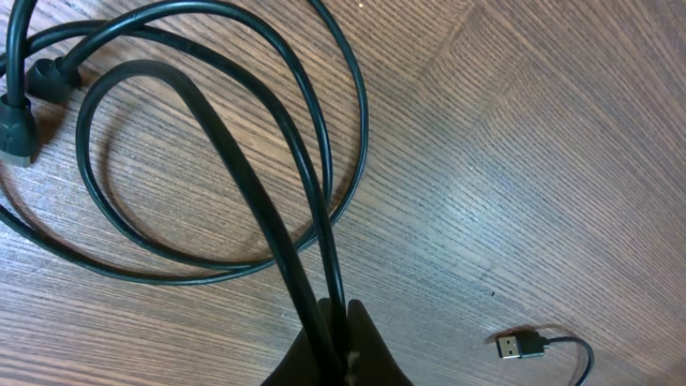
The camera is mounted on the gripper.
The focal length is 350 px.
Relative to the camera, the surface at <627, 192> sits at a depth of 20.3 centimetres.
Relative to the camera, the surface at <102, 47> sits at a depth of 11.1 centimetres.
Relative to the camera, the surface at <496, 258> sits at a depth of 19.5 centimetres.
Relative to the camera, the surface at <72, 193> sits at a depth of 12.5 centimetres.
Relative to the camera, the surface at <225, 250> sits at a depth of 15.0 centimetres.
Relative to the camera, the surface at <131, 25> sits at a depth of 10.6 centimetres.
